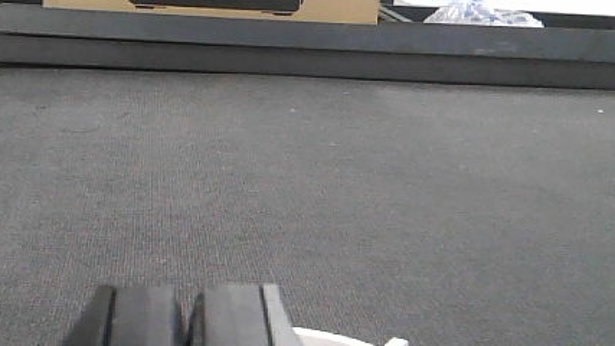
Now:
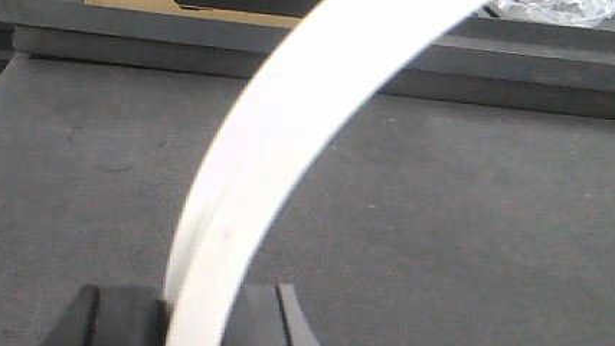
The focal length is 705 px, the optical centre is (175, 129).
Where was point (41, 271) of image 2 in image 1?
[13, 196]
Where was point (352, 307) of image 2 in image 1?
[322, 207]
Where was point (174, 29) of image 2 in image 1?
[132, 26]
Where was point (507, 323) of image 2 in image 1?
[472, 212]
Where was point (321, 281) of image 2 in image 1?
[291, 192]
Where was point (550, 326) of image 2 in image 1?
[514, 212]
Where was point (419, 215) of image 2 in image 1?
[379, 149]
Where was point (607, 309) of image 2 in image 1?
[565, 199]
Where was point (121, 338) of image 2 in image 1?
on the gripper
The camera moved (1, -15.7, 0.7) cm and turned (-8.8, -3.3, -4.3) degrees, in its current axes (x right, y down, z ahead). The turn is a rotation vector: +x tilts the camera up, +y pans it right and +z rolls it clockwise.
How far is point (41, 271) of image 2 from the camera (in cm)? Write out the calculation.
In image 1: (13, 196)
Lens distortion: small
With the camera's turn undone = (13, 196) rotated by (8.8, 3.3, 4.3) degrees = (55, 77)
Shift in y = 77 − 271 = -194 px
Pixels from centre = 77 − 129 = -52 px
Depth = (focal length × move down − pixels from centre × move ahead) / shift = (705 × (-15.7) − (-52) × 0.7) / (-194) = (-11068.5 − (-36.4)) / (-194) = -11032.1 / (-194) = 56.9 cm
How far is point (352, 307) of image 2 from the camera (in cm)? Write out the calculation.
In image 1: (322, 207)
Lens distortion: small
With the camera's turn undone = (322, 207) rotated by (8.8, 3.3, 4.3) degrees = (362, 111)
Shift in y = 111 − 307 = -196 px
Pixels from centre = 111 − 129 = -18 px
Depth = (focal length × move down − pixels from centre × move ahead) / shift = (705 × (-15.7) − (-18) × 0.7) / (-196) = (-11068.5 − (-12.6)) / (-196) = -11055.9 / (-196) = 56.4 cm
